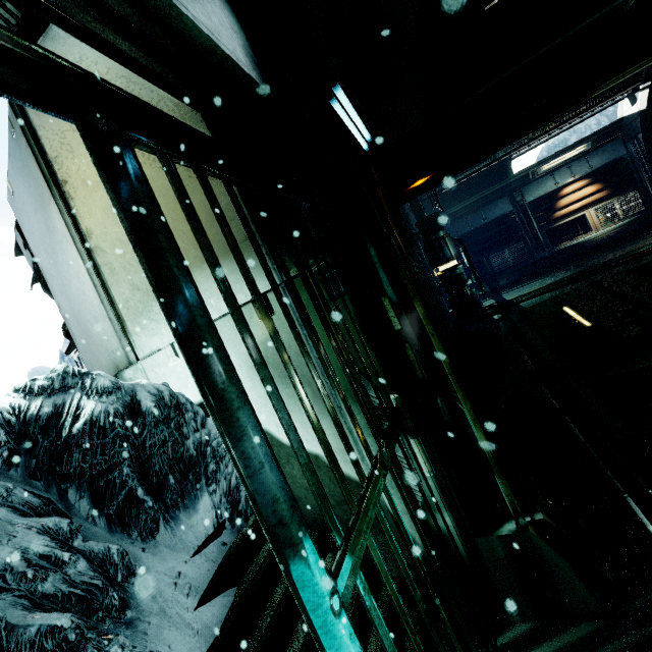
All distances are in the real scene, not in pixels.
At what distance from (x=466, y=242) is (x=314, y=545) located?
46.6 feet

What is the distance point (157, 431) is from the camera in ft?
7.11

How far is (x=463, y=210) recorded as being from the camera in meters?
12.8

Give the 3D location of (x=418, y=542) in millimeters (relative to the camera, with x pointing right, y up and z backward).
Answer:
(635, -1492, -2246)

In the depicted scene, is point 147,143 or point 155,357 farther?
point 155,357

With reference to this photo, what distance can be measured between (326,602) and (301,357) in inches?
60.4

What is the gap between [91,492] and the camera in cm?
181

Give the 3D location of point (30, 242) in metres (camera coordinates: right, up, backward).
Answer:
(-3.67, 1.03, -4.05)

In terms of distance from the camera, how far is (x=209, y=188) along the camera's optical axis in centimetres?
118

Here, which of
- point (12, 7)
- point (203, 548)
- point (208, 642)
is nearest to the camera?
point (208, 642)

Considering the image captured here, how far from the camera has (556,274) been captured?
9688 millimetres

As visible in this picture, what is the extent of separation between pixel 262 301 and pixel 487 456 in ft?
5.93

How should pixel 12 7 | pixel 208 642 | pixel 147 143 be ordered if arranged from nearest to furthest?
1. pixel 147 143
2. pixel 208 642
3. pixel 12 7

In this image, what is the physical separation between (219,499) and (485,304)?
9958 mm

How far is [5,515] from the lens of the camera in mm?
1408

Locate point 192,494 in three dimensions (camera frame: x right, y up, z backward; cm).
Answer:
(-94, -118, -228)

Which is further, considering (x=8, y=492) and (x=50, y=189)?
(x=50, y=189)

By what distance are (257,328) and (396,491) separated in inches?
59.2

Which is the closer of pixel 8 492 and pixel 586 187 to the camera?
pixel 8 492

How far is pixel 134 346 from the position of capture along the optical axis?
2.88 meters

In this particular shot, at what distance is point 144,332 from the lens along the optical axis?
2.82 metres

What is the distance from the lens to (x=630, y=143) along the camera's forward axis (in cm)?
1078

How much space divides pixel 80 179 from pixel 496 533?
4.10m
